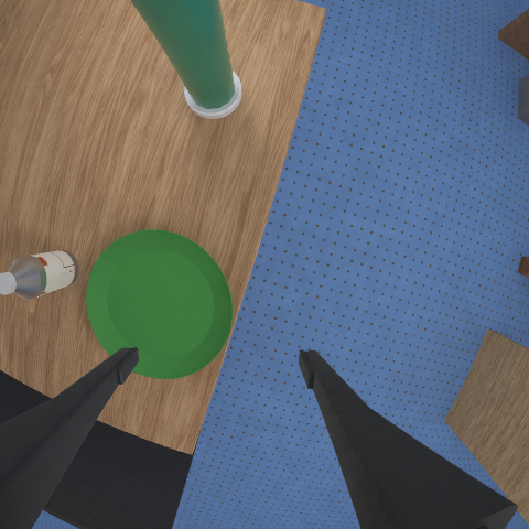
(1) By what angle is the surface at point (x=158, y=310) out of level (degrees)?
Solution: 0 deg
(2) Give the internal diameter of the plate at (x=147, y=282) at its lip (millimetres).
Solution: 246 millimeters
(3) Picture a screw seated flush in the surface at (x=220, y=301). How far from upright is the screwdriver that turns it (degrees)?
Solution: 31 deg
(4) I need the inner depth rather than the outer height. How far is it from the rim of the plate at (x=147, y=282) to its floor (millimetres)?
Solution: 20 millimeters
